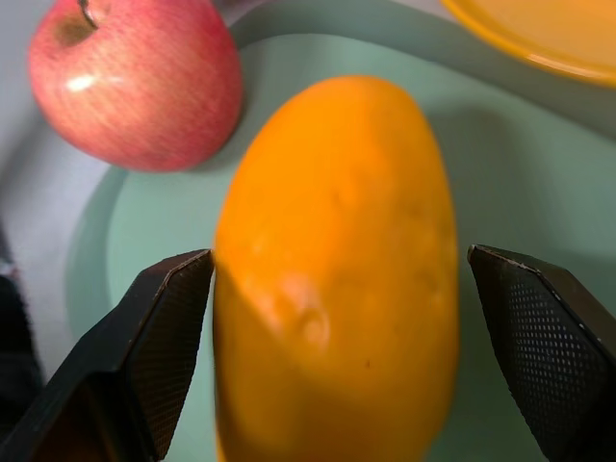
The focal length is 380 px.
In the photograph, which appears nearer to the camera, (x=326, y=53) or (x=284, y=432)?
(x=284, y=432)

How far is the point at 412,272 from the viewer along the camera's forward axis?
0.226ft

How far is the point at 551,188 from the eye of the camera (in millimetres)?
104

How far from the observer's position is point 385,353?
65 mm

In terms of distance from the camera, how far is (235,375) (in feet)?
0.24

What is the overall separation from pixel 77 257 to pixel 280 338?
16.5 cm

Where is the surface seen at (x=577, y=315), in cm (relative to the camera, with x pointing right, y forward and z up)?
(4.5, 6.2, -1.4)

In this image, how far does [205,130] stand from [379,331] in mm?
103

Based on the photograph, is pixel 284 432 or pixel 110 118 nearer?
pixel 284 432

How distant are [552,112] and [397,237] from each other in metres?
0.08

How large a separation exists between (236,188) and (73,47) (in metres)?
0.08

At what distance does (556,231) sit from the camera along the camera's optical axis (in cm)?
10.1

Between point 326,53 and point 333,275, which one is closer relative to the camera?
point 333,275

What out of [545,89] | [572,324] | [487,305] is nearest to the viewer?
[572,324]

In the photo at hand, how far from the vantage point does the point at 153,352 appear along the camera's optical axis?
6.4 centimetres

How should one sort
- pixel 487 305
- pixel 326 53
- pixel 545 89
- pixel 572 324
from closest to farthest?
pixel 572 324 < pixel 487 305 < pixel 545 89 < pixel 326 53

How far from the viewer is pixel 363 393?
6.4 cm

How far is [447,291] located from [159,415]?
0.06 meters

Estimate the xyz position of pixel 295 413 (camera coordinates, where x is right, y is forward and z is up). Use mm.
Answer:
(-1, 66, -32)

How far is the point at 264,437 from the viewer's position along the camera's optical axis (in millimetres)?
68

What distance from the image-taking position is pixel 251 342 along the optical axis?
7.1 cm

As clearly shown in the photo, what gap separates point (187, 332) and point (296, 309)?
2.7 centimetres

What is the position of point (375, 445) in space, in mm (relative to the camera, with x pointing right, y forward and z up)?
(13, 66, -37)
